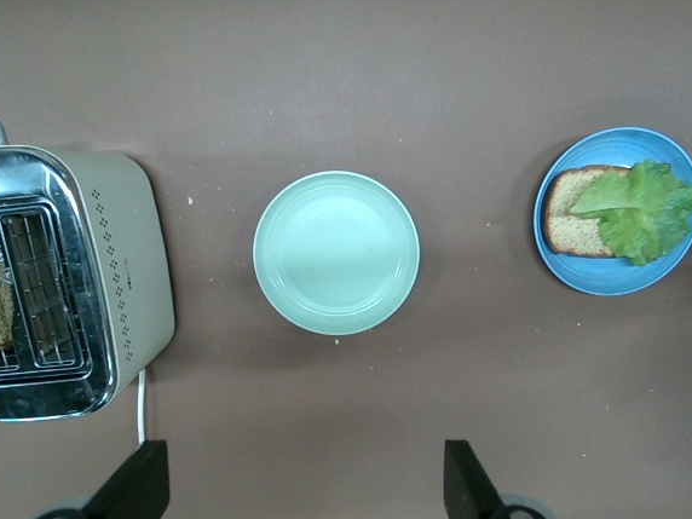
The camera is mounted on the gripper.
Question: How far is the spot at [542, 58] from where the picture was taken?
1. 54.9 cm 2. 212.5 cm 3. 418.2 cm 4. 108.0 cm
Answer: 1.

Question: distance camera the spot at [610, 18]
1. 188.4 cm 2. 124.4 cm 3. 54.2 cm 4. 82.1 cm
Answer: 3.

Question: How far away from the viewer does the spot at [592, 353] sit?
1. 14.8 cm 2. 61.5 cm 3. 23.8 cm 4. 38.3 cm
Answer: 2.

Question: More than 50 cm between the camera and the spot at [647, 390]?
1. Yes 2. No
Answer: 1.

